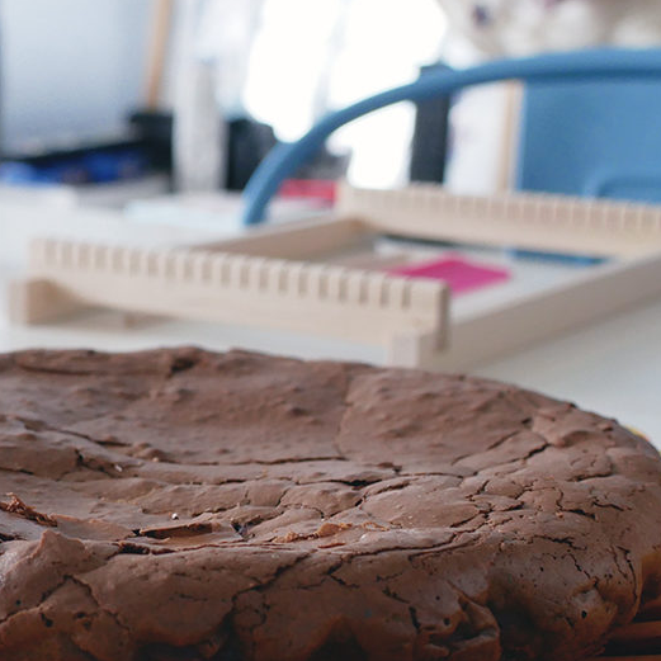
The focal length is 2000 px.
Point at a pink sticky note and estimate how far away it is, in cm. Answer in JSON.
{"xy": [454, 273], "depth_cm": 96.1}
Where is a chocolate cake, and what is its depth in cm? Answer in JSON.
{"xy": [188, 530], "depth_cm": 54.4}
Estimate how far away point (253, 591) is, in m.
0.51
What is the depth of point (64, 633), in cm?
51.1
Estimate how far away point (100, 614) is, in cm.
51.1
